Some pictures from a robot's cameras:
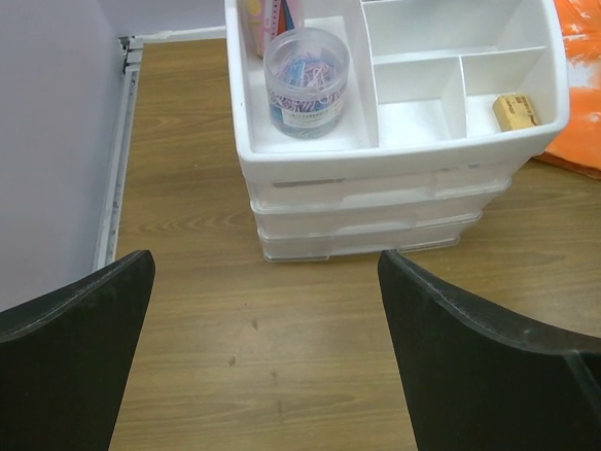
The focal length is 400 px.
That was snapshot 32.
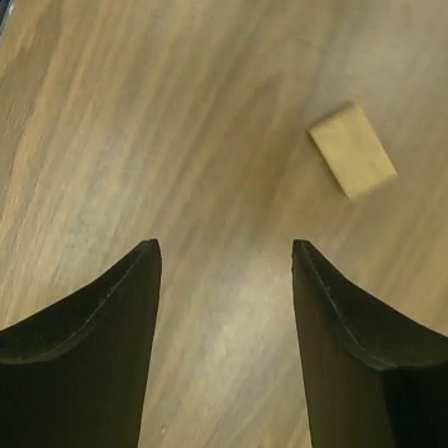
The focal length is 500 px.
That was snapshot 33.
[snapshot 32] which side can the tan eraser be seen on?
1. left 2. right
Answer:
2
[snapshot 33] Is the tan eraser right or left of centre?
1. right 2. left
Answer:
1
